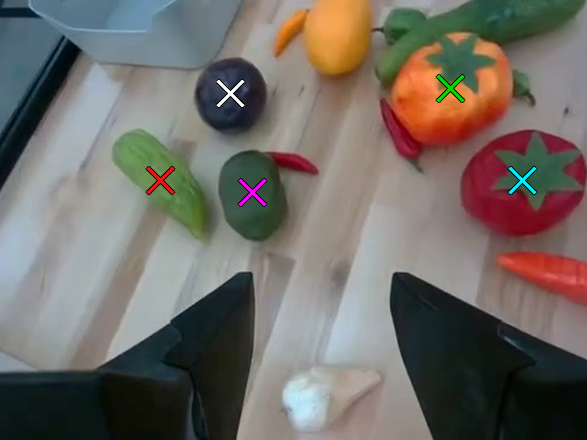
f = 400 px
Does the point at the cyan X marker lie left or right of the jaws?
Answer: right
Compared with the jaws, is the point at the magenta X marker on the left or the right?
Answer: left
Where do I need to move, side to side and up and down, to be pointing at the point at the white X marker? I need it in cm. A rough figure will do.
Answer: 6 cm left; 5 cm up
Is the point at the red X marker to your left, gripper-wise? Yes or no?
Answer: yes
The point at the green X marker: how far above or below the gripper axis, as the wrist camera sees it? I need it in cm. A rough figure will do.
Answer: 5 cm up
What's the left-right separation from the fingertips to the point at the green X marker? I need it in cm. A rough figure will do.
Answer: 10 cm right
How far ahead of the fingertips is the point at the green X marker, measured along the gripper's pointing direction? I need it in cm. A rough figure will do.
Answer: 18 cm
